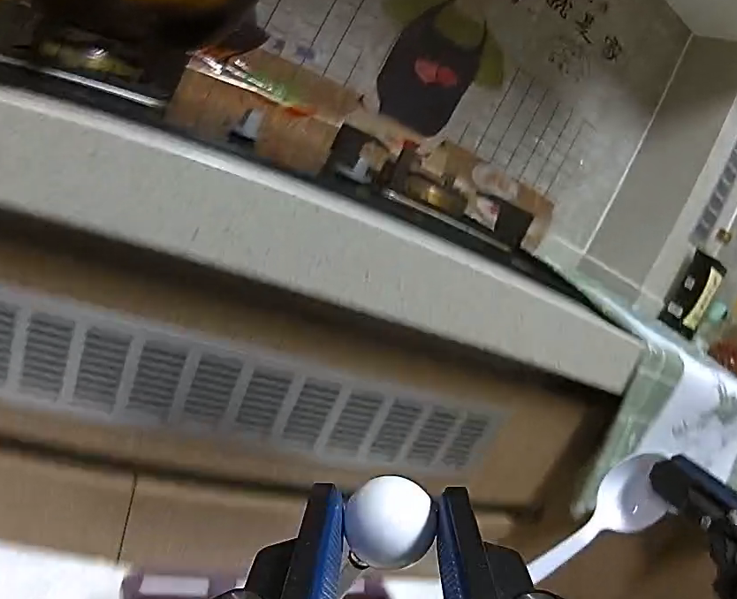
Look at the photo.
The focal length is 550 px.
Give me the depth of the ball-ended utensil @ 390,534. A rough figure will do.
approx. 113 millimetres
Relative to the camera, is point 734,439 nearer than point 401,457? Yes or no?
no
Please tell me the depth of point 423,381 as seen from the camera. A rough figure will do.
approx. 407 millimetres
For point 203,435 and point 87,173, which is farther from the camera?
point 203,435
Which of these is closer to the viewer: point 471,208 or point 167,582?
point 167,582
